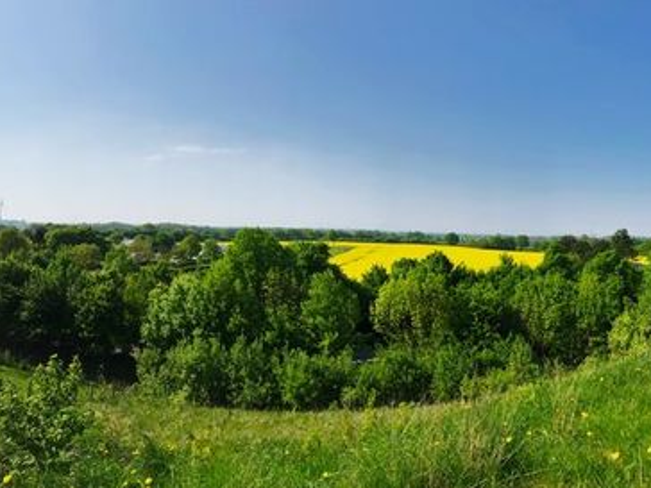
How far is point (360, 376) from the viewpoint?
3926 centimetres

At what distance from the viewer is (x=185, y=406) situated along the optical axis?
37.2m

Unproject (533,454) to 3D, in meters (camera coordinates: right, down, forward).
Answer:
(2.03, 2.03, 6.78)

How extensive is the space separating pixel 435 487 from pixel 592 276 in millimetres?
49060

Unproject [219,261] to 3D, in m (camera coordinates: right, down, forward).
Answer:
(-6.46, 1.20, 49.97)

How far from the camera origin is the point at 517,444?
22.9 feet

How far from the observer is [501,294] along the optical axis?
5243cm

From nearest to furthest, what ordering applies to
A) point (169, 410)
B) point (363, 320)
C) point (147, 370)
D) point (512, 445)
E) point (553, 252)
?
point (512, 445) < point (169, 410) < point (147, 370) < point (363, 320) < point (553, 252)

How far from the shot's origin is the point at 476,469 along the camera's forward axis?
6172 millimetres

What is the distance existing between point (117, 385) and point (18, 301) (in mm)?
19302

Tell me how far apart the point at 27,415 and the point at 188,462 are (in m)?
3.14

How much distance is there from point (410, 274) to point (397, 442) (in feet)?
151

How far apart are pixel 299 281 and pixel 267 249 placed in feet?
10.6

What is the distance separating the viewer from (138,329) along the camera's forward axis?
5939 cm

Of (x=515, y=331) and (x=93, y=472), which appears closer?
(x=93, y=472)

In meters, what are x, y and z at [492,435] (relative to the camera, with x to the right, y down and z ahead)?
(1.63, 1.84, 6.82)

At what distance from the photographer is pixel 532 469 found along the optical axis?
21.4 feet

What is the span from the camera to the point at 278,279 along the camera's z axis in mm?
50328

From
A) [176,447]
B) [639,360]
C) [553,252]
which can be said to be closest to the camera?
[176,447]

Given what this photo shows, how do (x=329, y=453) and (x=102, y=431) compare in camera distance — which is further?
(x=102, y=431)

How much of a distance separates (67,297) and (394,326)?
90.5 feet

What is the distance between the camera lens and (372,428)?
28.4 feet
